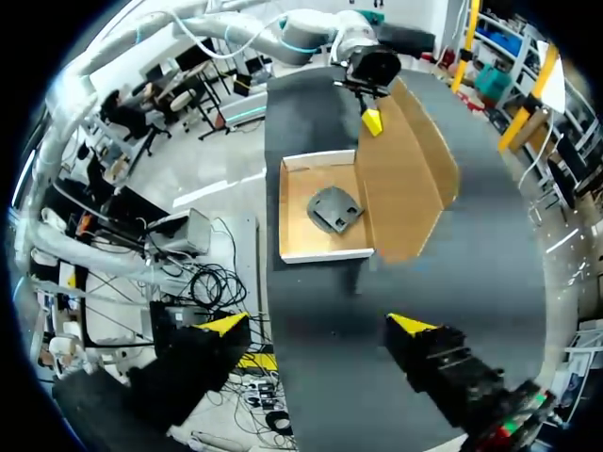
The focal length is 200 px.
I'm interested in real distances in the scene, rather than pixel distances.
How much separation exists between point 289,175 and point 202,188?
53.37 inches

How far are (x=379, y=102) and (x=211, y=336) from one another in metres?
0.346

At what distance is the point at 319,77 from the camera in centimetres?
51.8

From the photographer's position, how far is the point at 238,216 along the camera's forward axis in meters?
1.150

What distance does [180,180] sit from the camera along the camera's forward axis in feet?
4.838

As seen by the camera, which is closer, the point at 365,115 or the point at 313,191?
the point at 365,115

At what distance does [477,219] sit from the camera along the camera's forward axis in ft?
1.057

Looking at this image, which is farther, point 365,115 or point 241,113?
point 241,113

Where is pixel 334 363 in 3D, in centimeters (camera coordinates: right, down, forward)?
(3.3, 20.1, 28.3)

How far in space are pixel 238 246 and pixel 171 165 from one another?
1.458m

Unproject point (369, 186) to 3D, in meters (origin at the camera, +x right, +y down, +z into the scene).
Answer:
(0.091, -0.091, 0.313)

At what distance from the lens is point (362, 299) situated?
30.9cm

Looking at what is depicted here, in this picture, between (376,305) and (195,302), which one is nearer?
(376,305)

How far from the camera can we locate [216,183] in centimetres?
137.7

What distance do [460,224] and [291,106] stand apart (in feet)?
1.738

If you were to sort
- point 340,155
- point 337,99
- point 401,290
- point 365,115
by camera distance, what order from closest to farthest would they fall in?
point 365,115 → point 401,290 → point 340,155 → point 337,99

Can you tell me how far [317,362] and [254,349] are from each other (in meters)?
0.809

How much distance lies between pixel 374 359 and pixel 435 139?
1.062ft

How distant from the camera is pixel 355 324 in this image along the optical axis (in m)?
0.298

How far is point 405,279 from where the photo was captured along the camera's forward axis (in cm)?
31.0

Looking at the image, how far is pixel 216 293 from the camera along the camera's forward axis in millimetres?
984

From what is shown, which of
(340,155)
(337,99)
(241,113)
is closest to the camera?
(340,155)

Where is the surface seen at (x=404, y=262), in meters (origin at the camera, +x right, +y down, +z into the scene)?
(0.156, 0.036, 0.319)
